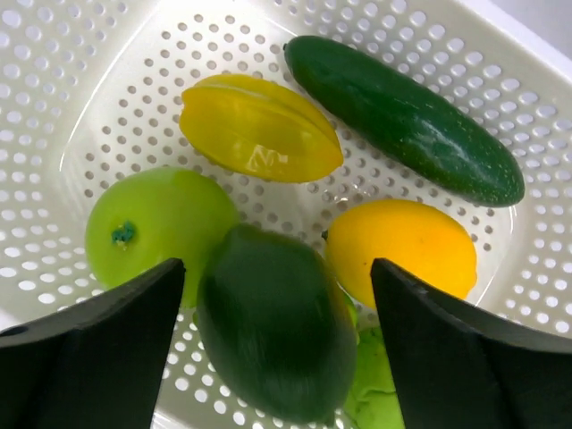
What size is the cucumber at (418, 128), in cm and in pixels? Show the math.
Real span ≈ 16.7 cm
Opposite edges: (284, 48), (524, 192)
Span in pixels = √((524 − 284)² + (192 − 48)²) = 280 px
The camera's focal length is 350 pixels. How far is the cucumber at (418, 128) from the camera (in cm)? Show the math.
Distance from the camera = focal length × real span / span in pixels = 350 × 16.7 / 280 = 20.9 cm
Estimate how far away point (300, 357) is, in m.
0.128
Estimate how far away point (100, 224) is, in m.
0.167
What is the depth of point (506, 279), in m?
0.238
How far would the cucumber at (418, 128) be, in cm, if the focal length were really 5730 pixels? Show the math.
Distance from the camera = focal length × real span / span in pixels = 5730 × 16.7 / 280 = 341.8 cm
